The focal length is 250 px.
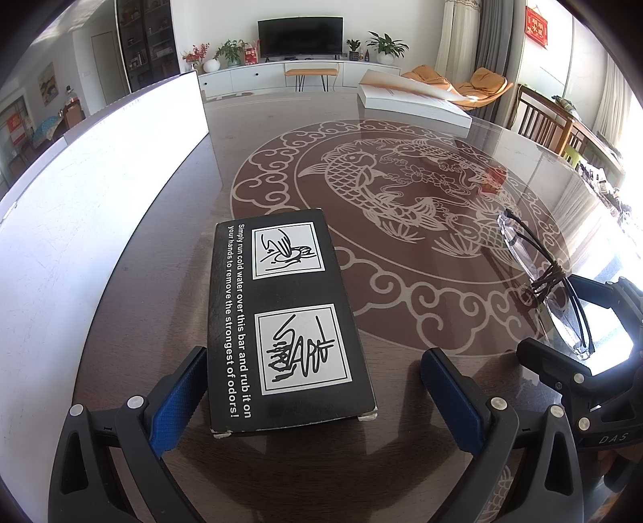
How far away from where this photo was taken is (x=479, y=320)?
125 mm

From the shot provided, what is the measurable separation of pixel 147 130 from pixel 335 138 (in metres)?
0.206

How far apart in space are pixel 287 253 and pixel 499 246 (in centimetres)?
17.1

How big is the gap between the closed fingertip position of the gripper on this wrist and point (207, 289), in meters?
0.071

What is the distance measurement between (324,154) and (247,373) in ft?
0.729

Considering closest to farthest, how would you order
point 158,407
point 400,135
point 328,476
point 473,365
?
point 158,407
point 328,476
point 473,365
point 400,135

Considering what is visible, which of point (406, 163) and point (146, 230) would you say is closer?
point (146, 230)

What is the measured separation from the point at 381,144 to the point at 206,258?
22.8 centimetres

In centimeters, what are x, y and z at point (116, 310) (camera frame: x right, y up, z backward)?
(-13.7, -2.1, -13.0)

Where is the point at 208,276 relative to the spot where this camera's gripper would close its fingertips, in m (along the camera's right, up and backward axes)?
(-0.066, 0.036, -0.014)

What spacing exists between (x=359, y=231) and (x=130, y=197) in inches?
7.54

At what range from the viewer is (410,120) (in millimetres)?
315

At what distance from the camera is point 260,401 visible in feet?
0.242

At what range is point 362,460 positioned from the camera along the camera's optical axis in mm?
87

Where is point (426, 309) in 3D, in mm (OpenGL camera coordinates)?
(64, -17, -131)

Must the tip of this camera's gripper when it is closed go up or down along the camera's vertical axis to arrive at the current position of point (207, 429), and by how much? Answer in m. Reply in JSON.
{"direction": "down", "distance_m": 0.037}

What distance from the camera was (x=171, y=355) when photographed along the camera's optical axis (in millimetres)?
115

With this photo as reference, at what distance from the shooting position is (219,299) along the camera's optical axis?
96 millimetres

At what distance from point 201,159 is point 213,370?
0.252 metres

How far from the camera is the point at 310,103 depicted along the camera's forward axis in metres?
0.356

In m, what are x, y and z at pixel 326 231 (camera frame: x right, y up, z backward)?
(0.006, 0.023, -0.117)

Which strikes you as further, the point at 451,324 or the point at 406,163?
the point at 406,163

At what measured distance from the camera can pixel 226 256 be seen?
10.8 centimetres

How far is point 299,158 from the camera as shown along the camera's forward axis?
0.225 metres

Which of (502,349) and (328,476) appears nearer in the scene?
(328,476)

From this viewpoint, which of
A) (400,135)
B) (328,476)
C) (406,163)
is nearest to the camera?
(328,476)

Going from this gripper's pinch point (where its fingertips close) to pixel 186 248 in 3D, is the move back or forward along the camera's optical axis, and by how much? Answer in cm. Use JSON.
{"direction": "forward", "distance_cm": 2.9}
